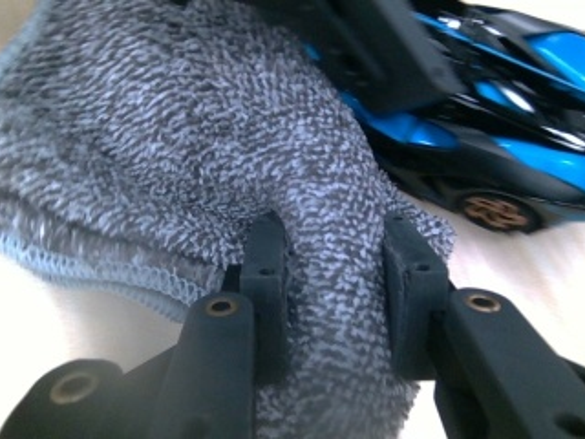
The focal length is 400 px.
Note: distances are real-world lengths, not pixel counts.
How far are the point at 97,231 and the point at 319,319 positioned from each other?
0.154ft

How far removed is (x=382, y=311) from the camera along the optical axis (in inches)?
2.92

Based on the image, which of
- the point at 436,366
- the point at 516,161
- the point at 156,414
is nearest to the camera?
the point at 156,414

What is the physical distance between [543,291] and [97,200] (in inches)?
5.10

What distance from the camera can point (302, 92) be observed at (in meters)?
0.085

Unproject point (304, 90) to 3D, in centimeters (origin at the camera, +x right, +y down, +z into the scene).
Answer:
(0.3, -2.8, 8.5)

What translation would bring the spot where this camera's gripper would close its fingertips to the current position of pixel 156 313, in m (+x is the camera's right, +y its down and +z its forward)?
(-0.048, 0.021, 0.003)

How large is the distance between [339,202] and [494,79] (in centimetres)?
6.9

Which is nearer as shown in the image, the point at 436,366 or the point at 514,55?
the point at 436,366

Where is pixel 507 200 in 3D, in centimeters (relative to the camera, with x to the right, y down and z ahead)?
(6.1, -0.5, 11.2)

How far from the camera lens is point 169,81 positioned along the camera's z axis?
79mm

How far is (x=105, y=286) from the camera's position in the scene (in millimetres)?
86

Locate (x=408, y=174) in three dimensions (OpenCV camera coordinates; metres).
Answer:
(0.036, -0.014, 0.125)

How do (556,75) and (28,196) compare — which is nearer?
(28,196)

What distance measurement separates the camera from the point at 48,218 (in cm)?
7.9

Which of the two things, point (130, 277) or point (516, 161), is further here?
point (516, 161)

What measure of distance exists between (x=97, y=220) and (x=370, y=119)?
77 millimetres

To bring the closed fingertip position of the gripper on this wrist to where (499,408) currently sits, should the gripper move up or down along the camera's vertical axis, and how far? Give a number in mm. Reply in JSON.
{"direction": "down", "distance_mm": 17}

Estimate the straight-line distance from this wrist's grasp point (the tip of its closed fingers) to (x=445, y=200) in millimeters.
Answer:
44

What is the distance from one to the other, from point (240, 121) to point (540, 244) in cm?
10.8

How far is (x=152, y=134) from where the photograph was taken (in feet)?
0.261

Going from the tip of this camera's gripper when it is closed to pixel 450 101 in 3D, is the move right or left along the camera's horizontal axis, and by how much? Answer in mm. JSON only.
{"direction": "right", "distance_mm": 36}

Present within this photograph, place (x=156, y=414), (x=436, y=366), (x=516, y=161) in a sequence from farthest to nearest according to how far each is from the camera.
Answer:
(x=516, y=161) > (x=436, y=366) > (x=156, y=414)

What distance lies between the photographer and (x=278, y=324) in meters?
0.068

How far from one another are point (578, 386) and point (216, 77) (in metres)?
0.079

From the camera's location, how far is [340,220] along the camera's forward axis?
8.0cm

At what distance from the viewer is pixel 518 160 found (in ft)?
0.351
